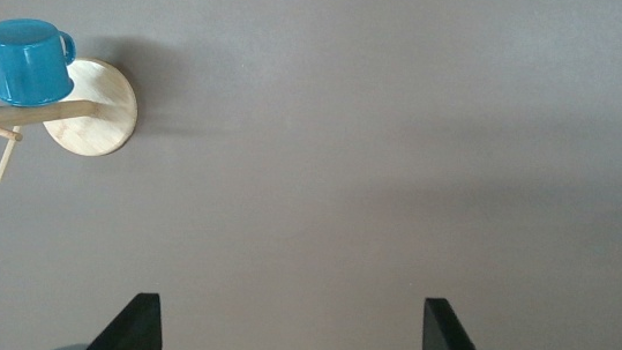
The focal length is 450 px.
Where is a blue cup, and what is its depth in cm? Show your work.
Location: (31, 53)
Opposite edges: (30, 19), (30, 105)
Apparent span = 105 - 19 = 86 px
True span: about 8.9 cm
Depth = focal length * true span / apparent span = 450 * 8.9 / 86 = 46.6 cm
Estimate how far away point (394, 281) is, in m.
0.63
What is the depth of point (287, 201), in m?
0.62
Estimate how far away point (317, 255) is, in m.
0.63
